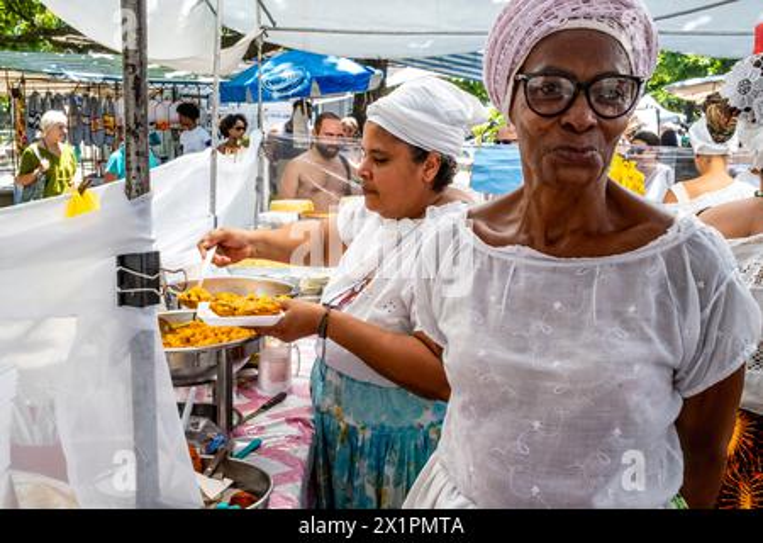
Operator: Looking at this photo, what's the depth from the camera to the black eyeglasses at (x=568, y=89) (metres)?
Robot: 1.24 metres
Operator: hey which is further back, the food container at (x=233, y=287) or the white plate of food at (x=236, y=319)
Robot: the food container
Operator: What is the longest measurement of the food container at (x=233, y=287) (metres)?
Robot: 0.26 metres
